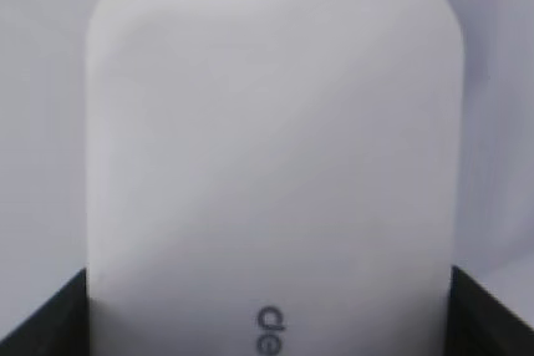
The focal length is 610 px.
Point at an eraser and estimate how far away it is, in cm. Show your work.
Pixel: (269, 210)
Edge pixels: (88, 226), (453, 227)
Span in pixels = √((453 - 88)² + (227 - 226)²) = 365 px
Actual span ≈ 5.8 cm
Distance = focal length · actual span / span in pixels = 610 · 5.8 / 365 = 9.7 cm
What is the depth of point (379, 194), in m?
0.097
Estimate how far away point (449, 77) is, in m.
0.094
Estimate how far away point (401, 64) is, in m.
0.093
